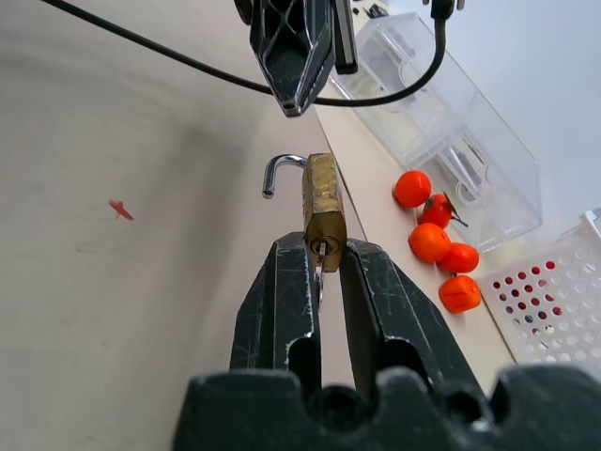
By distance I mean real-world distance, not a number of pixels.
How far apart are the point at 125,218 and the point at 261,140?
0.15 m

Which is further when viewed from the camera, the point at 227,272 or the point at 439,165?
the point at 439,165

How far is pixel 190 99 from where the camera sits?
0.958 feet

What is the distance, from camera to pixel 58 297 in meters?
0.17

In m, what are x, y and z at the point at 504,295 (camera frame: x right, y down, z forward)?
(0.233, 0.081, 0.423)

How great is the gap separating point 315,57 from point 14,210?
0.16 metres

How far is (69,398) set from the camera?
154 millimetres

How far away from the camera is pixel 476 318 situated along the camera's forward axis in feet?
1.34

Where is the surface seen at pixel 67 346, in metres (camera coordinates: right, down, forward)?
(-0.104, 0.054, 0.162)

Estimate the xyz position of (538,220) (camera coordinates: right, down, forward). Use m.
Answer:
(0.272, -0.005, 0.423)

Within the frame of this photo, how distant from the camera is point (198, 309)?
8.33 inches

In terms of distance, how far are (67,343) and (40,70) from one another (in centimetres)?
16.6

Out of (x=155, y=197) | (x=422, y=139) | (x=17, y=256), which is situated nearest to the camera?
(x=17, y=256)

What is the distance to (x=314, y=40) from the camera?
12.3 centimetres

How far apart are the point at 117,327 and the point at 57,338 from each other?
25 millimetres

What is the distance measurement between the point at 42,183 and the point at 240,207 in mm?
123

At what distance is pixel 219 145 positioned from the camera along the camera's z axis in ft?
0.95

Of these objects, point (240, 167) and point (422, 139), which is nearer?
point (240, 167)

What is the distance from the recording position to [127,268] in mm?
196

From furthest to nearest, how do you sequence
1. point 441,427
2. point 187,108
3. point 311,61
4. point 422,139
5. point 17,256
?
point 422,139 > point 187,108 > point 17,256 > point 311,61 > point 441,427

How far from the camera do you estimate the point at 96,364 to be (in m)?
0.17

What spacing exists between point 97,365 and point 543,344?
1.377 ft
